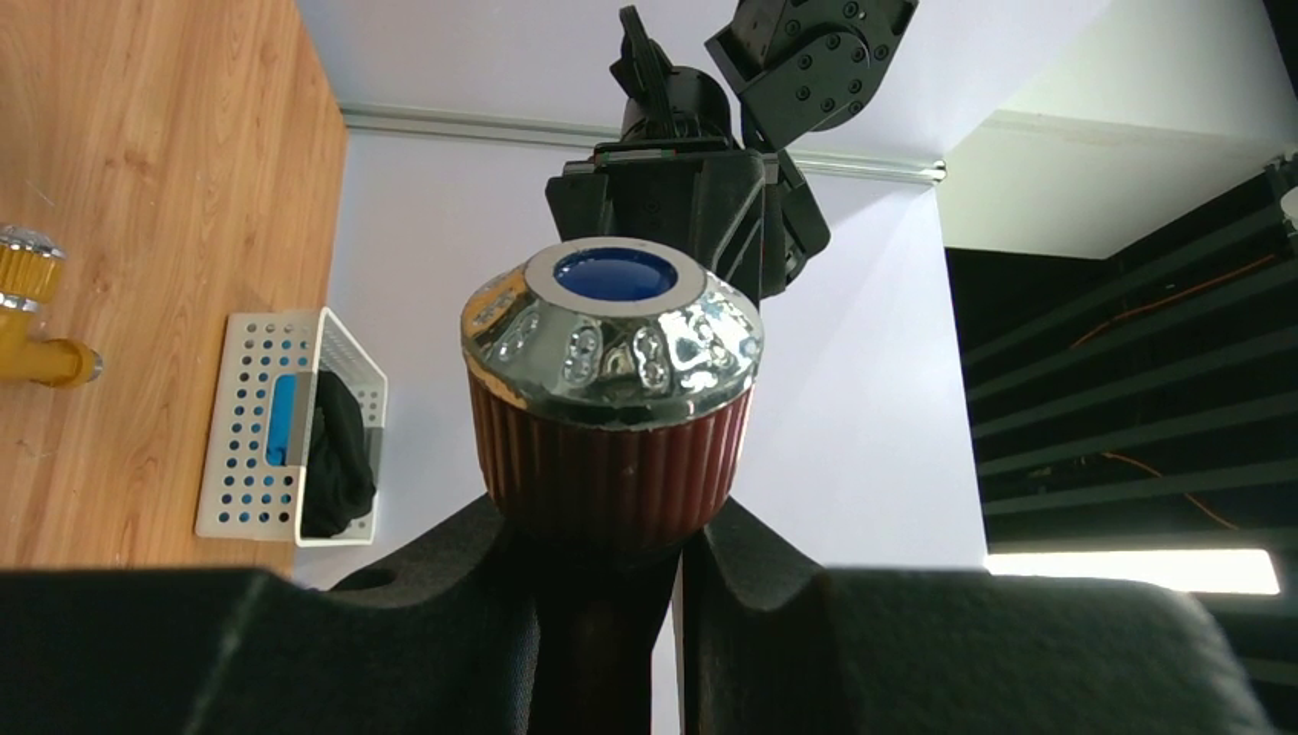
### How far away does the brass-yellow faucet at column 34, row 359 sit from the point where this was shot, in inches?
Approximately 12.8 inches.

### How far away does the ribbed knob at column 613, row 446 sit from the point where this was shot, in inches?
Approximately 2.9 inches.

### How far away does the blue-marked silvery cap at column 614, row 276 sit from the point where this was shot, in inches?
Approximately 3.5 inches.

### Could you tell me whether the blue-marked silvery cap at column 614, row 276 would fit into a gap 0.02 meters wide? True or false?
False.

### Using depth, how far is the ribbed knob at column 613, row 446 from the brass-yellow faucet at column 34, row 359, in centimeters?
It's about 39.1 centimeters.

